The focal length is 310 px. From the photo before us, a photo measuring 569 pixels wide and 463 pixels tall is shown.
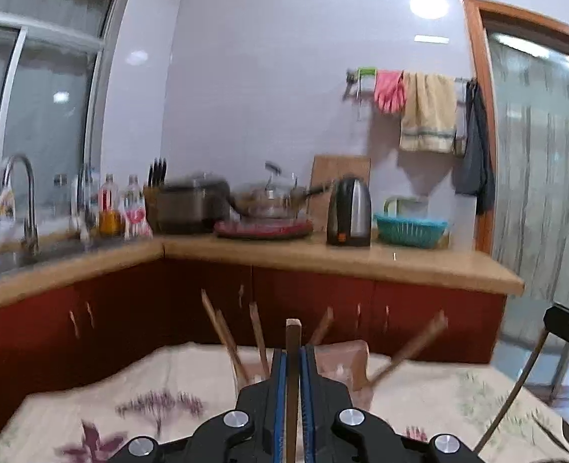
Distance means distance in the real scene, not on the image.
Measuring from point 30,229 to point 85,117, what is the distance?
30.35 inches

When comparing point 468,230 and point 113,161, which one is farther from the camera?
point 113,161

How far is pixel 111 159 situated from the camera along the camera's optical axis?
1.381 metres

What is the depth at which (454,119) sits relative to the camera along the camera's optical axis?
108.1 centimetres

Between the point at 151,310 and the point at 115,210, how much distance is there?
509 millimetres

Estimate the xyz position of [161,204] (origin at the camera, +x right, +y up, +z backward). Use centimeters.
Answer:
(-49.4, 12.1, -116.6)

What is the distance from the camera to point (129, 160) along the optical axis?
1492 mm

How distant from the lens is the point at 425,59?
1.148m

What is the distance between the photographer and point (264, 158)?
1.478 m

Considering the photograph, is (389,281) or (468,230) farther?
(468,230)

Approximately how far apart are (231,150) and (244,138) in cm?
9.6

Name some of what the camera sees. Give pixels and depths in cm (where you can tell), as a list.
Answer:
- kettle (349, 214): 93.9 cm
- kitchen counter (340, 255): 85.5 cm
- wooden chopstick (291, 425)
- floral tablecloth (130, 425): 36.9 cm

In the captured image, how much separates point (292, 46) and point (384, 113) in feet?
2.082

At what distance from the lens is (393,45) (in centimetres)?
119.3

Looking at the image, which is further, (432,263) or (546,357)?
(546,357)

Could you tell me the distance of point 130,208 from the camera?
1205 millimetres

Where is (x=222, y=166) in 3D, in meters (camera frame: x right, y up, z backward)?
(-0.320, 0.345, -1.562)

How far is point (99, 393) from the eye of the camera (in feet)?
1.532
